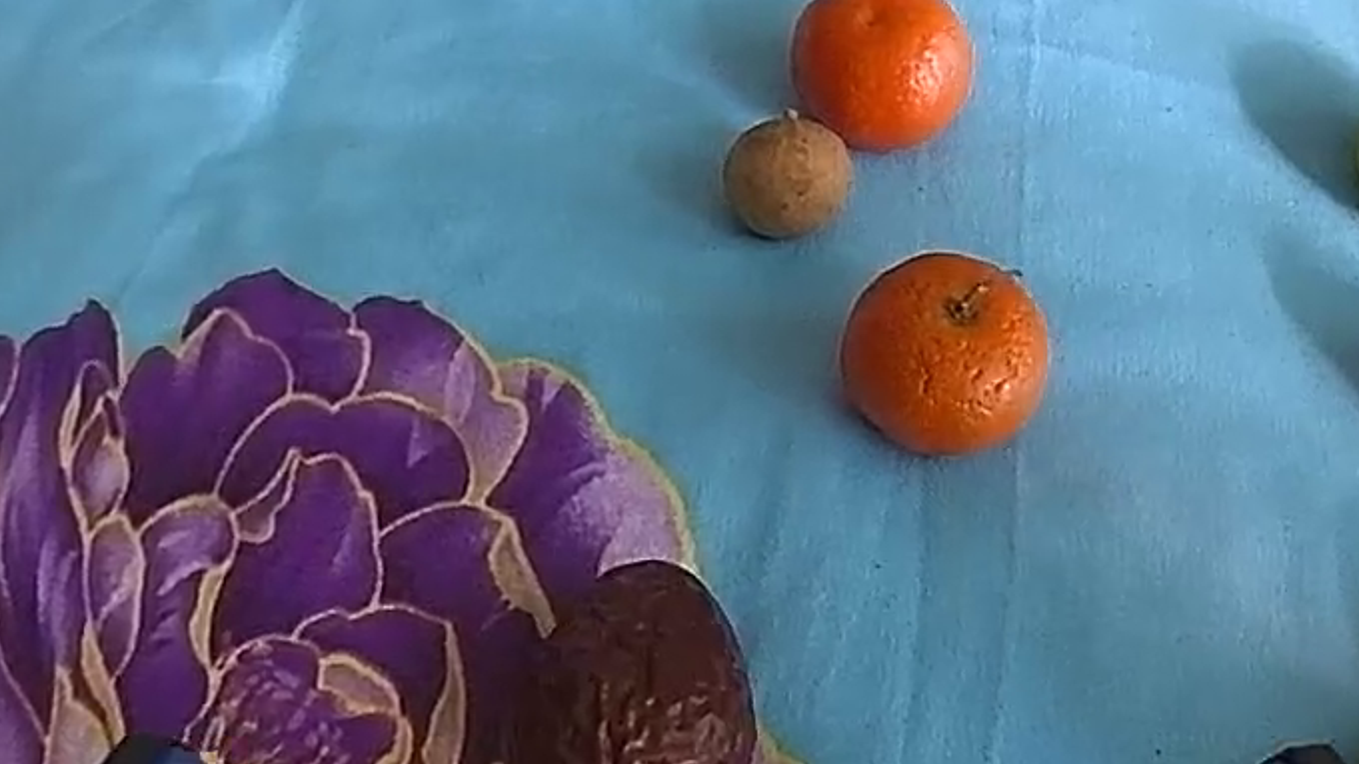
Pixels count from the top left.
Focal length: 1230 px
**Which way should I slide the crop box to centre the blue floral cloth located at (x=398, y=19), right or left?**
left

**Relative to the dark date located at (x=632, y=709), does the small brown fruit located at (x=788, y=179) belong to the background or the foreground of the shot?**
the background

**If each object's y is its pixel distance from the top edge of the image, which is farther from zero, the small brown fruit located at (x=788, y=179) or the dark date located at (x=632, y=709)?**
the dark date

